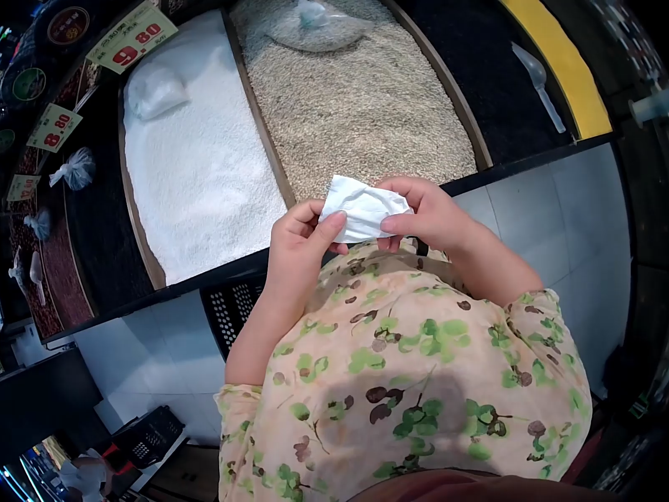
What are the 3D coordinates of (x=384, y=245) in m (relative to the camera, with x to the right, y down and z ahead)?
(0.055, -0.006, 0.276)

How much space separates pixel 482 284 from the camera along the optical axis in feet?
0.944

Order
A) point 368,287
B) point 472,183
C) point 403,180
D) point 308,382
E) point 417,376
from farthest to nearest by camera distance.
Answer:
point 472,183 > point 368,287 > point 403,180 > point 308,382 > point 417,376

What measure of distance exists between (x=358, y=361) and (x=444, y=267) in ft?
0.751

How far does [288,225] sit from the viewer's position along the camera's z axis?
25.1 cm

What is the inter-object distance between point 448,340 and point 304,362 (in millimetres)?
142

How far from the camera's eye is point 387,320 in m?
0.246

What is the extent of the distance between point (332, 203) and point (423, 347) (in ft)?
0.523

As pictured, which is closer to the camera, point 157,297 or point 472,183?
point 472,183

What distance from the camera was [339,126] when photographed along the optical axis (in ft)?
1.506

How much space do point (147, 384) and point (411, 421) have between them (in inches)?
97.64

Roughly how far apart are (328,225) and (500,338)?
0.204 m

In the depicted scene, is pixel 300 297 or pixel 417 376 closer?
pixel 417 376

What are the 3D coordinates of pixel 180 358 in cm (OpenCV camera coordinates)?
(-113.7, 81.4, 154.0)

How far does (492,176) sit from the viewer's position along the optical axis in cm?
44.9

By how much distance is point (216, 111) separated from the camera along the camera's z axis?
0.445 metres

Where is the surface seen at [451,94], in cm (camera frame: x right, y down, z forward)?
(25.8, -33.2, 43.2)

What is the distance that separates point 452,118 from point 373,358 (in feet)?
1.654

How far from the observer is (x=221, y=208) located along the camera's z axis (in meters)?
0.493

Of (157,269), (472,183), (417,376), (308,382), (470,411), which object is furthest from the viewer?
(157,269)

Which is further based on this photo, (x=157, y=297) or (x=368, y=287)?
(x=157, y=297)

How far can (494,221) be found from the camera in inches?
49.95

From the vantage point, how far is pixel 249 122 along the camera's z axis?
1.471ft
